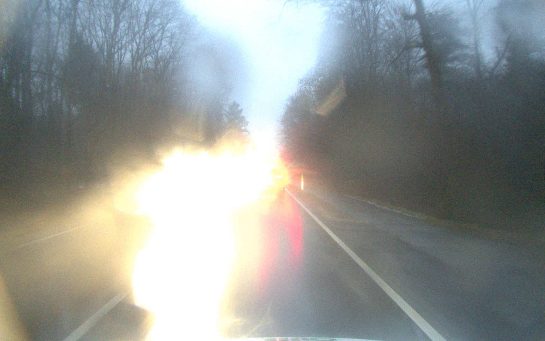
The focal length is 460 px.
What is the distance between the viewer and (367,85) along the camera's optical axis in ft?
98.7

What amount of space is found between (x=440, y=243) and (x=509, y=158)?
541 inches

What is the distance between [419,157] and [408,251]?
77.3 ft

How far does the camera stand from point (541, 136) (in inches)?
718

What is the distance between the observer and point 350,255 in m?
8.25

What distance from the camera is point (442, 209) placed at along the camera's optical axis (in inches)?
896

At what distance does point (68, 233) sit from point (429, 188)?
24293 millimetres

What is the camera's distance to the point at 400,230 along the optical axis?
38.0 feet

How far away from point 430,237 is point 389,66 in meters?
19.7

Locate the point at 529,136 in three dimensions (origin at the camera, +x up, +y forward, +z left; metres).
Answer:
(1.18, 18.25, -10.06)

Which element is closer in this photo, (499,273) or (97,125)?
(499,273)

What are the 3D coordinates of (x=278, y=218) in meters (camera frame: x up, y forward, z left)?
(-2.26, 21.42, -0.06)

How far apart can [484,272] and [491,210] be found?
633 inches

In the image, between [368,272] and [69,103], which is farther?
[69,103]

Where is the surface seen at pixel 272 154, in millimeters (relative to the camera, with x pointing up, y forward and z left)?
(585, 21409, 196)

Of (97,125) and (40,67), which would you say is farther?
(97,125)

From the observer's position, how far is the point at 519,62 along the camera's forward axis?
60.1 feet

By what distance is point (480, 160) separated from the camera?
72.9 ft

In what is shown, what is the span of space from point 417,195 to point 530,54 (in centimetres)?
1312

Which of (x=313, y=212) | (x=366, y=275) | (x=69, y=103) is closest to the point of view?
(x=366, y=275)

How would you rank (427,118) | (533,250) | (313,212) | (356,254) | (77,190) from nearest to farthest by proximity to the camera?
(356,254), (533,250), (313,212), (77,190), (427,118)

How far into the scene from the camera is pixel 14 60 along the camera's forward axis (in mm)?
25769

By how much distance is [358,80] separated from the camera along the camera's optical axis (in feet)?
101
